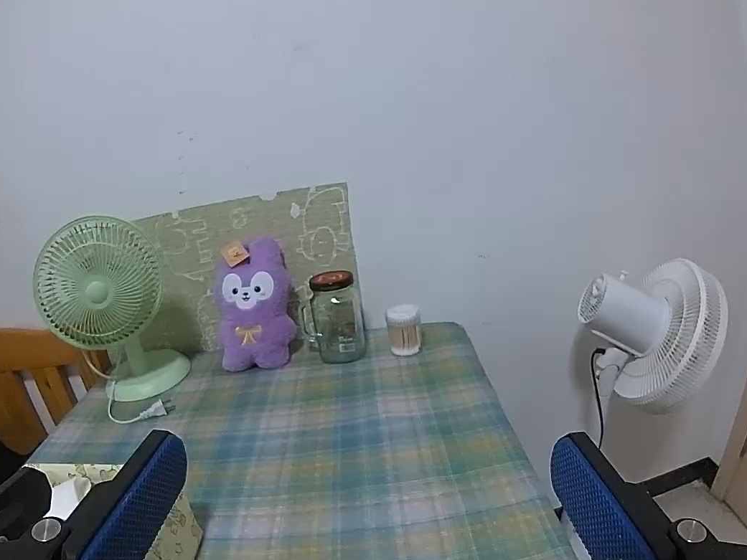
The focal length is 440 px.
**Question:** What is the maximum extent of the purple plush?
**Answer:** roughly 21.4 centimetres

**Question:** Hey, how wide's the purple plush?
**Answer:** roughly 12.0 centimetres

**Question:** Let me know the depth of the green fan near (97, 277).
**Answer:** roughly 56.7 centimetres

